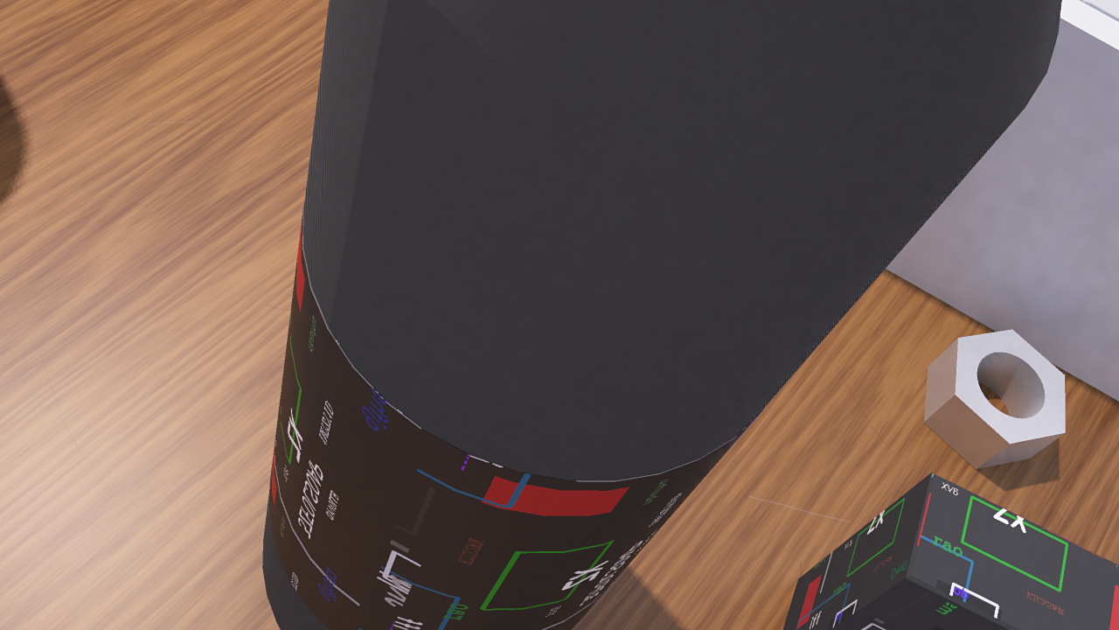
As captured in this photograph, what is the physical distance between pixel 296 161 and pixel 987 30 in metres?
0.300

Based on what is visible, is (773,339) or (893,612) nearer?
(773,339)

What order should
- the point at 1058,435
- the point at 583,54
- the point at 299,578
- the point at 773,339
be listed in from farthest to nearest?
the point at 1058,435
the point at 299,578
the point at 773,339
the point at 583,54

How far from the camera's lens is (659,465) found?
18.8 centimetres

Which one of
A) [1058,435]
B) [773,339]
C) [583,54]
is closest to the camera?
[583,54]

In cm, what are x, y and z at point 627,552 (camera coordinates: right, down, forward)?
(1.3, 4.6, 23.5)

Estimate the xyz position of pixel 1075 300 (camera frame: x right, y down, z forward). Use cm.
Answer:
(17.2, -0.5, 40.4)

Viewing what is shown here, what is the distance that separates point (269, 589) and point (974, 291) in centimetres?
25.7

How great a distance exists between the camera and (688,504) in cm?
36.5

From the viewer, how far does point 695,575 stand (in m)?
0.354

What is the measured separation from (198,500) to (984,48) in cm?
26.0

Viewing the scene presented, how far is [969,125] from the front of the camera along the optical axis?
0.129 metres

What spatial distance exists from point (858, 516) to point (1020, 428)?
60mm

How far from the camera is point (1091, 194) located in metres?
0.371

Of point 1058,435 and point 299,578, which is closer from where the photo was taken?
point 299,578

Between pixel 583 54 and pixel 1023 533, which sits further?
pixel 1023 533

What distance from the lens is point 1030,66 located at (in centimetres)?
13.4

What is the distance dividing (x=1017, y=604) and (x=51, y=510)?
242mm

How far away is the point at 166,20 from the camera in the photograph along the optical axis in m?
0.410

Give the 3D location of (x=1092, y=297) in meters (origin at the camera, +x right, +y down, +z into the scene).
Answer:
(0.175, -0.006, 0.400)

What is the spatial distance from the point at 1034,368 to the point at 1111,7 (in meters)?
0.228

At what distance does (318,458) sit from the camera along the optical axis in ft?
0.731

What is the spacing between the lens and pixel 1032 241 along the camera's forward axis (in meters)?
0.394
